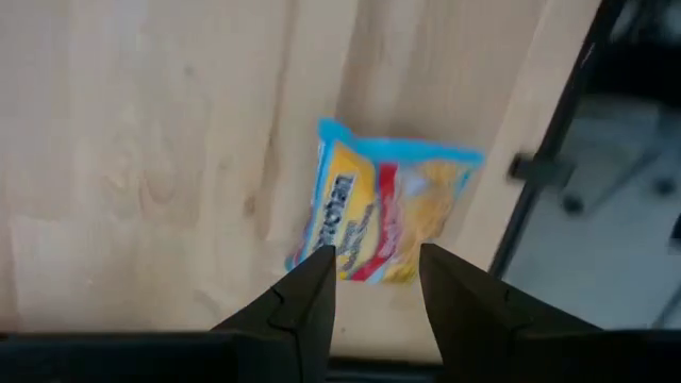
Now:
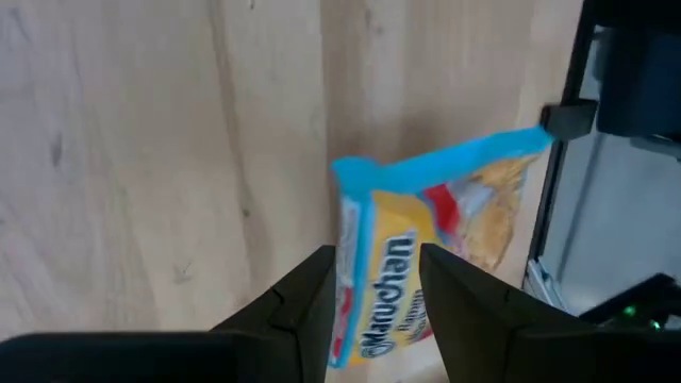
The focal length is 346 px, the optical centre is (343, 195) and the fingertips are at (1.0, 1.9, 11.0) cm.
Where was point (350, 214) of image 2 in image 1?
[320, 149]
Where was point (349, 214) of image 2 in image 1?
[319, 149]
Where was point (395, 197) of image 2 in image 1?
[353, 148]
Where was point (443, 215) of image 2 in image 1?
[383, 178]
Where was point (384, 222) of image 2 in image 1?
[337, 162]
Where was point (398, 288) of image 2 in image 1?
[339, 214]
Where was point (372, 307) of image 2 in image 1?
[322, 224]
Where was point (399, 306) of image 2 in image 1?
[338, 229]
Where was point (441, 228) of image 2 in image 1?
[379, 186]
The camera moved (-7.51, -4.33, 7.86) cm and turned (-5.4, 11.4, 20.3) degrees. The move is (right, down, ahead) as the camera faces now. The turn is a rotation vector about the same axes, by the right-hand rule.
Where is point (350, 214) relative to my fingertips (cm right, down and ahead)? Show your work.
In image 1: (320, 149)
Lens distortion: small
Without the rotation = (320, 149) rotated by (5.4, -11.4, -20.3) degrees = (228, 138)
Disparity in x = 228 − 350 = -122 px
Pixels from centre = 228 − 343 = -115 px
Depth = (focal length × move right − pixels from centre × move ahead) / disparity = (346 × (-7.51) − (-115) × 7.86) / (-122) = (-2598.46 − (-903.9)) / (-122) = -1694.56 / (-122) = 13.9 cm
Right of the camera = (x − centre x) × depth / focal length = (350 − 343) × 13.9 / 346 = 0.3 cm
Down from the camera = (y − centre y) × depth / focal length = (214 − 195) × 13.9 / 346 = 0.8 cm
Offset = (right, down, depth) − fingertips = (0.3, 0.8, 13.9) − (1.0, 1.9, 11.0) = (-0.7, -1.1, 2.9) cm
Would closing now pinch that exact spot? no
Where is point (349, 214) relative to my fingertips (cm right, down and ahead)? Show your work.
In image 1: (319, 149)
Lens distortion: small
Without the rotation = (319, 149) rotated by (5.4, -11.4, -20.3) degrees = (227, 138)
Disparity in x = 227 − 349 = -122 px
Pixels from centre = 227 − 343 = -116 px
Depth = (focal length × move right − pixels from centre × move ahead) / disparity = (346 × (-7.51) − (-116) × 7.86) / (-122) = (-2598.46 − (-911.76)) / (-122) = -1686.7 / (-122) = 13.8 cm
Right of the camera = (x − centre x) × depth / focal length = (349 − 343) × 13.8 / 346 = 0.2 cm
Down from the camera = (y − centre y) × depth / focal length = (214 − 195) × 13.8 / 346 = 0.8 cm
Offset = (right, down, depth) − fingertips = (0.2, 0.8, 13.8) − (1.0, 1.9, 11.0) = (-0.8, -1.1, 2.8) cm
Would closing now pinch that exact spot? no
